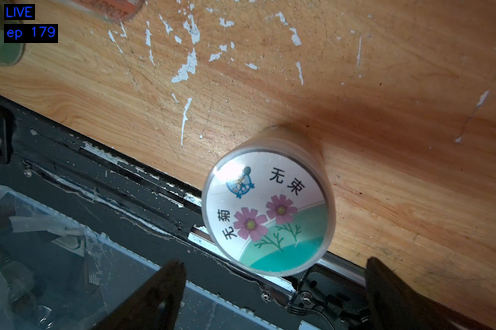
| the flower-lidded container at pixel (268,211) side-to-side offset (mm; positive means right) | -4 |
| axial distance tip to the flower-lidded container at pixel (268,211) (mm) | 30 |
